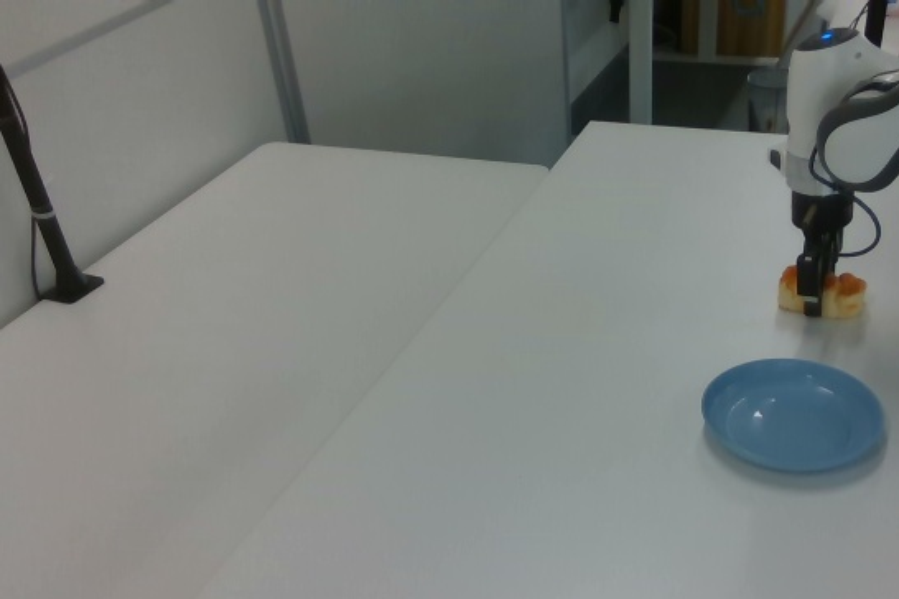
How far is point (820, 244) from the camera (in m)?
1.253
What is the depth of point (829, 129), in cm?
106.9
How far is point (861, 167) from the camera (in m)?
1.055
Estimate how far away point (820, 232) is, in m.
1.244
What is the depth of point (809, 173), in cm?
119.6
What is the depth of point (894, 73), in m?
1.098
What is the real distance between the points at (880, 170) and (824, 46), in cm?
16.7
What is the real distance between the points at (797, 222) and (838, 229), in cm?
5.0
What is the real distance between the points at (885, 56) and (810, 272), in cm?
26.5
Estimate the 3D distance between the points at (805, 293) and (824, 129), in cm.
25.2
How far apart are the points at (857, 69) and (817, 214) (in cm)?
18.2
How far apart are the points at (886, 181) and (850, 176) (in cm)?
3.8
